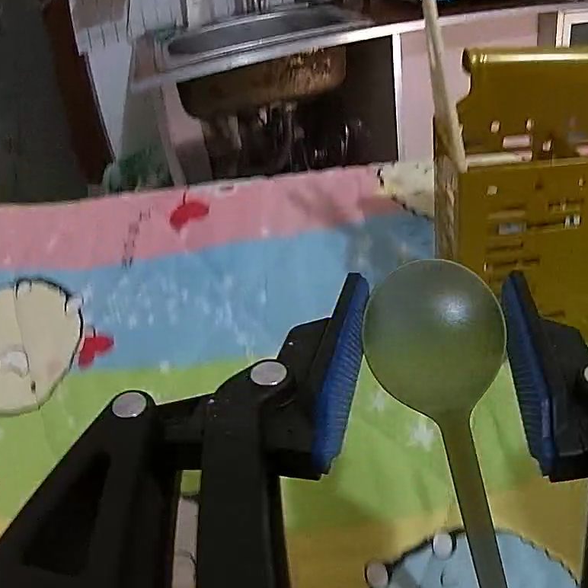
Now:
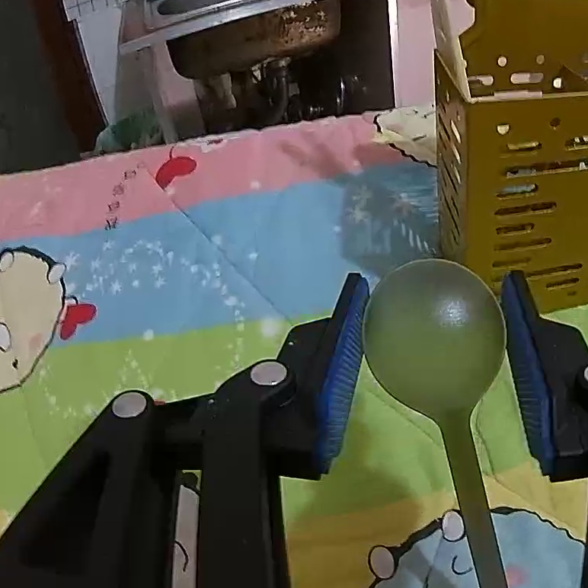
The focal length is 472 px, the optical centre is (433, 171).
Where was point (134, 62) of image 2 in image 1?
[143, 101]
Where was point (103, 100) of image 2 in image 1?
[111, 134]
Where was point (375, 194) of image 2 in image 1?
[377, 243]
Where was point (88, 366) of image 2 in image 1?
[105, 393]
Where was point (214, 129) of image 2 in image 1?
[221, 170]
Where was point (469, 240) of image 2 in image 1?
hidden
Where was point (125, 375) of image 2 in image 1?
hidden
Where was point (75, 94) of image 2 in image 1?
[84, 127]
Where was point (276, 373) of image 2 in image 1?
on the gripper
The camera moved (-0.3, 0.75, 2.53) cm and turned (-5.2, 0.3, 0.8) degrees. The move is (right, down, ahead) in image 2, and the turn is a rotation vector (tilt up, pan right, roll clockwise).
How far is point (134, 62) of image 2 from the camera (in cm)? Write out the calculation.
In image 1: (143, 101)
Lens distortion: too large to triangulate
Depth ≈ 123.8 cm
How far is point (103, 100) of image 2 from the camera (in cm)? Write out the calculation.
In image 1: (111, 134)
Lens distortion: too large to triangulate
Depth ≈ 122.4 cm
